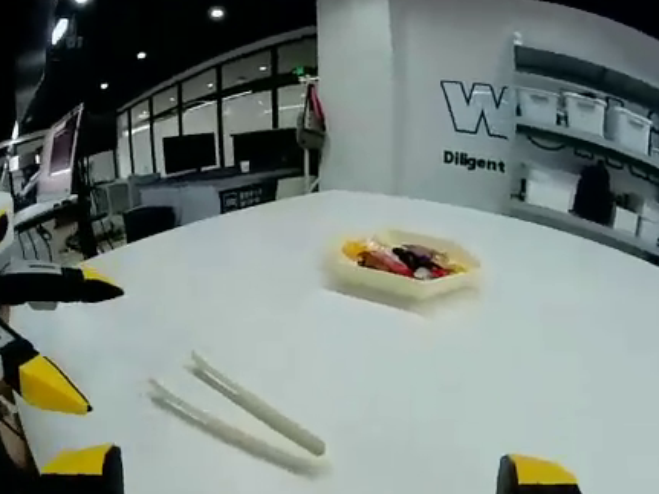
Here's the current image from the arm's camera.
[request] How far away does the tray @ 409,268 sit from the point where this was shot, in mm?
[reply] 397 mm
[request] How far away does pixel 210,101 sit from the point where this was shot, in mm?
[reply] 4124 mm
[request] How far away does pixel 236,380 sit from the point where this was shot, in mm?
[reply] 232 mm
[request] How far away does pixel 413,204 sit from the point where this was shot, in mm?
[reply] 1069 mm
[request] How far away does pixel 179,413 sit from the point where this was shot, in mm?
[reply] 191 mm
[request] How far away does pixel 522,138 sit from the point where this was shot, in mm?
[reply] 2175 mm
